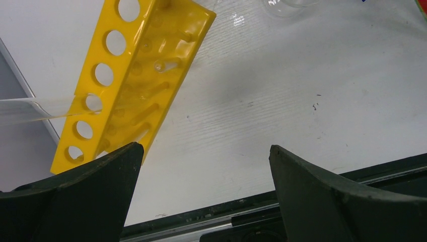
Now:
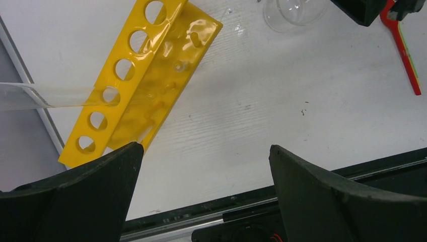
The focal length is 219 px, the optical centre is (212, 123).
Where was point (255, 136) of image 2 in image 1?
[261, 135]
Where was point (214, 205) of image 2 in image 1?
[222, 209]
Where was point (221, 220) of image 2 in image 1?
[230, 224]
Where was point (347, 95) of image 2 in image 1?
[368, 84]
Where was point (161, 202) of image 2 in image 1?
[167, 206]
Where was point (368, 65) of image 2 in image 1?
[395, 47]
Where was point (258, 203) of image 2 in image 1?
[268, 206]
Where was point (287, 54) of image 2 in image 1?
[293, 41]
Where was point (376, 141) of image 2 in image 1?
[407, 137]
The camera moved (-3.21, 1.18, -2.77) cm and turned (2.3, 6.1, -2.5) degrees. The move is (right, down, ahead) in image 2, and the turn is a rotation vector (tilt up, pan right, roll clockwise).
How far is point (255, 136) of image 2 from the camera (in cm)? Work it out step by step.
In image 1: (261, 135)
Lens distortion: small
Corrected for the turn = (261, 135) rotated by (-2.3, -6.1, 2.5) degrees = (236, 145)
Shift in x = 236 - 255 = -19 px
Pixels from centre = 236 - 212 = 24 px
Depth = (focal length · move right - pixels from centre · move ahead) / shift = (219 · (-3.21) - 24 · (-2.77)) / (-19) = (-702.99 - (-66.48)) / (-19) = -636.51 / (-19) = 33.5 cm
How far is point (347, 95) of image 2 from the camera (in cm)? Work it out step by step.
In image 1: (368, 84)
Lens distortion: small
Corrected for the turn = (368, 84) rotated by (-2.3, -6.1, 2.5) degrees = (336, 101)
Shift in x = 336 - 347 = -11 px
Pixels from centre = 336 - 212 = 124 px
Depth = (focal length · move right - pixels from centre · move ahead) / shift = (219 · (-3.21) - 124 · (-2.77)) / (-11) = (-702.99 - (-343.48)) / (-11) = -359.51 / (-11) = 32.7 cm
